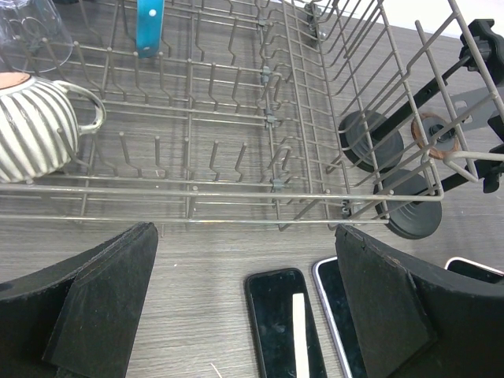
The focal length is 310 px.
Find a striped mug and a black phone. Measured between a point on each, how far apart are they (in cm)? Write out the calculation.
Striped mug: at (39, 127), depth: about 25.4 cm
Black phone: at (286, 338), depth: about 35.1 cm
Difference across the image: about 30.8 cm
Depth difference = 35.1 - 25.4 = 9.7 cm
Distance = sqrt(difference across the image^2 + depth difference^2) = sqrt(30.8^2 + 9.7^2) = 32.3 cm
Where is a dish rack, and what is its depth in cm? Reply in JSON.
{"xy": [221, 133], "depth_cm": 43.6}
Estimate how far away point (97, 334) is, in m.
0.090
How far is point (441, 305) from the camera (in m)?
0.068
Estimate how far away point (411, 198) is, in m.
0.273
